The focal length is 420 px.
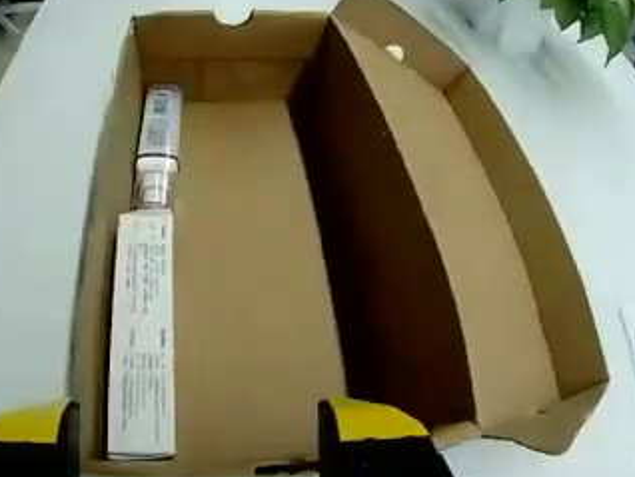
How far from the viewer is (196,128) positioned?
0.32 m

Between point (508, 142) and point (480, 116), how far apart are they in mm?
40

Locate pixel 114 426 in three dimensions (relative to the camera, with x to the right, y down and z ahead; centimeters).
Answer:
(-7.3, 7.4, 13.7)

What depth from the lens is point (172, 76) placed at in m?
0.30

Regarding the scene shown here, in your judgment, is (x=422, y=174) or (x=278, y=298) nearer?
(x=422, y=174)

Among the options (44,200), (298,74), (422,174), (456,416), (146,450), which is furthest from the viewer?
(298,74)

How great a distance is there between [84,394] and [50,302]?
11.8 centimetres

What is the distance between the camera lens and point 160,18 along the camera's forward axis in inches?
10.12

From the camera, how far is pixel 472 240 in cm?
23.2

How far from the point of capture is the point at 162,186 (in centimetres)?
25.2

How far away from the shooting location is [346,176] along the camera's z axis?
280 millimetres

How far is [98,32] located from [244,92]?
20.5 cm

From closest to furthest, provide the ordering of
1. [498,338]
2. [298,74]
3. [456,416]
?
[456,416] < [498,338] < [298,74]

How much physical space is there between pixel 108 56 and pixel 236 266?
0.27 meters

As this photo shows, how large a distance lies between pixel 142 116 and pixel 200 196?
0.07m

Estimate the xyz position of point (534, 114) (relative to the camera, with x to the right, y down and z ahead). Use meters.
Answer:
(0.272, -0.139, 0.447)

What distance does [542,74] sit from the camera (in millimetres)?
519

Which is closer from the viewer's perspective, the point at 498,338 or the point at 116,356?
the point at 116,356

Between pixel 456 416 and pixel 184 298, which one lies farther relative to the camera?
pixel 184 298

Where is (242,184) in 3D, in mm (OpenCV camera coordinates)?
(-53, -38, 294)

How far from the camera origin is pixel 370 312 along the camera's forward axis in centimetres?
24.2

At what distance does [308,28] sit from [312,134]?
8.4cm

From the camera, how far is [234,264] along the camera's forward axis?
260 mm
